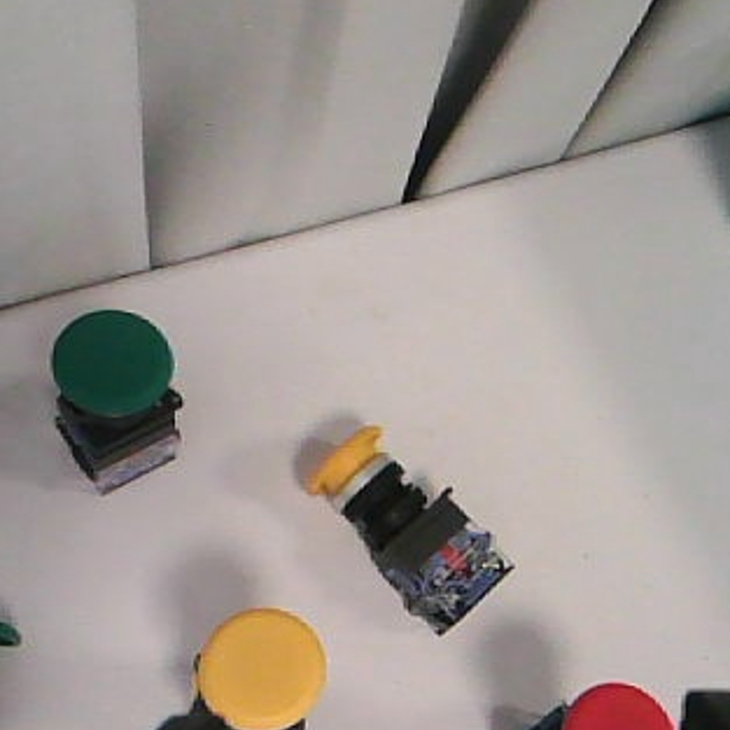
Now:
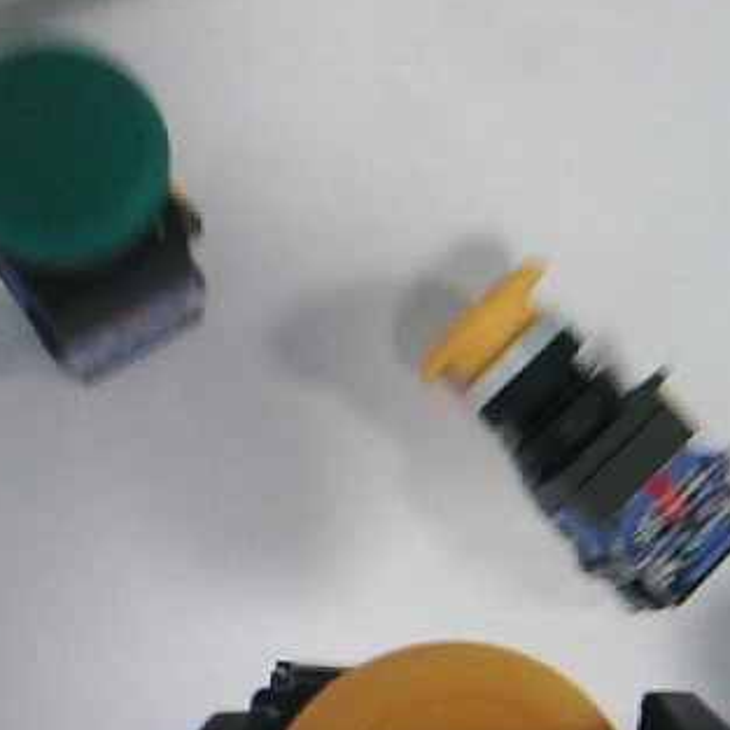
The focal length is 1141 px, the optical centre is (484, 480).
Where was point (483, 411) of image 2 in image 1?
[344, 511]
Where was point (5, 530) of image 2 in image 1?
[50, 581]
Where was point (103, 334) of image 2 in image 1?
[119, 465]
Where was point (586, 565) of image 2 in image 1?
[409, 604]
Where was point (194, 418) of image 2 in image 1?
[168, 517]
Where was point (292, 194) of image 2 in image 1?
[233, 387]
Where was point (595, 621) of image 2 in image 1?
[414, 642]
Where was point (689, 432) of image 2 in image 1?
[466, 520]
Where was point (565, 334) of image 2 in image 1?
[392, 465]
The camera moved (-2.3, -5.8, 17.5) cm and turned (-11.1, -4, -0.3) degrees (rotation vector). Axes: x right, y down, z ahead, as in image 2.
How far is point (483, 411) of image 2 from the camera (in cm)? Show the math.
In image 1: (344, 511)
Lens distortion: small
Without the rotation = (344, 511) rotated by (11.1, 4, 0.3) degrees = (424, 288)
Disparity in y = 288 - 411 = -123 px
Pixels from centre = 288 - 480 = -192 px
Depth = (focal length * move down - pixels from centre * move ahead) / disparity = (1141 * (-5.8) - (-192) * 17.5) / (-123) = (-6617.8 - (-3360)) / (-123) = -3257.8 / (-123) = 26.5 cm
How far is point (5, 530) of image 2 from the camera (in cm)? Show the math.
In image 1: (50, 581)
Lens distortion: small
Without the rotation = (50, 581) rotated by (11.1, 4, 0.3) degrees = (139, 357)
Disparity in y = 357 - 530 = -173 px
Pixels from centre = 357 - 480 = -123 px
Depth = (focal length * move down - pixels from centre * move ahead) / disparity = (1141 * (-5.8) - (-123) * 17.5) / (-173) = (-6617.8 - (-2152.5)) / (-173) = -4465.3 / (-173) = 25.8 cm
